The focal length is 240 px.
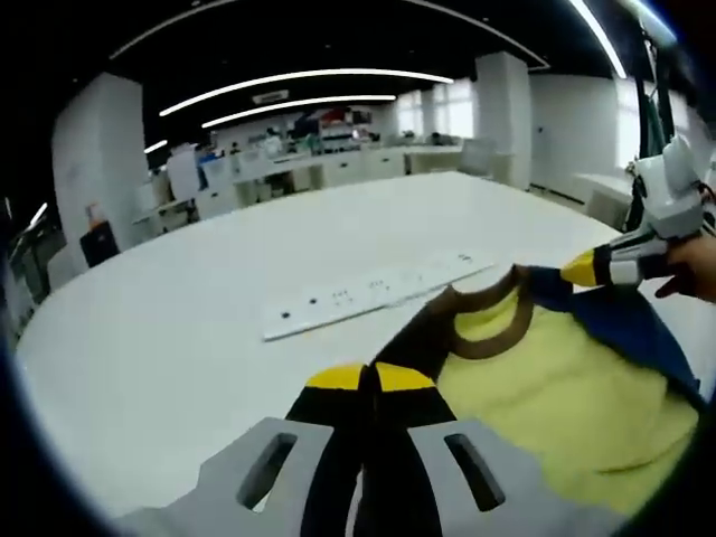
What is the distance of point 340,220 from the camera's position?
458 mm

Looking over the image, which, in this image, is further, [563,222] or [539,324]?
[563,222]

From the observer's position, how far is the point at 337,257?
0.326m

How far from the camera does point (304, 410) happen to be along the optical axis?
0.232 feet

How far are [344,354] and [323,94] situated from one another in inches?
252.54

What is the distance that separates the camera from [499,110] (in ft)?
9.658

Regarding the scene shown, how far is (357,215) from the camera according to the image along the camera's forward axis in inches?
18.91

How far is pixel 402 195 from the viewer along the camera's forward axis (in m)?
0.592

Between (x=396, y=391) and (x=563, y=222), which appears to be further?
(x=563, y=222)

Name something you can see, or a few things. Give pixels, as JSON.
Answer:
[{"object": "garment", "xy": [559, 380]}, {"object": "white worktop", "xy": [167, 337]}]

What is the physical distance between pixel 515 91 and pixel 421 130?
102.13 inches

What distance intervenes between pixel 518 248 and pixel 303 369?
324mm

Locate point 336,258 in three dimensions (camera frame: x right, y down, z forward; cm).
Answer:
(-4.4, -0.6, 32.4)

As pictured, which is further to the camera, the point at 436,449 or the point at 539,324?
the point at 539,324

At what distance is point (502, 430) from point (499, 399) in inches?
0.94

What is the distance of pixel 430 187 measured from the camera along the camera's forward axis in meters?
0.656

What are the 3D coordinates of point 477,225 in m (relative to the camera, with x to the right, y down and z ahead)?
(0.193, -0.067, 0.387)

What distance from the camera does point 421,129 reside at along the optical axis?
4.882 m
